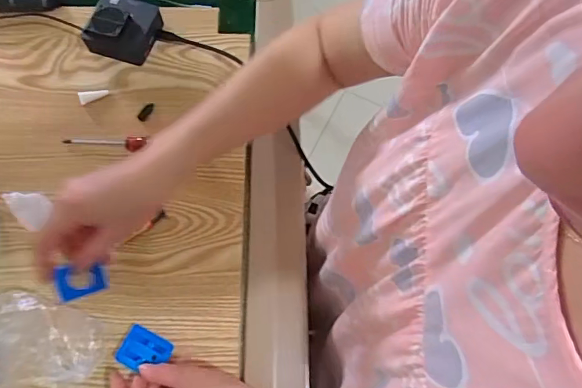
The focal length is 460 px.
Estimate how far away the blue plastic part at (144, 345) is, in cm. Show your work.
Edge pixels: (123, 336), (170, 361)
True size ~ 4.9 cm
Size in the image = sqrt((170 - 123)**2 + (361 - 336)**2) = 53 px
Depth = focal length * true size / size in the image = 460 * 4.9 / 53 = 42.5 cm
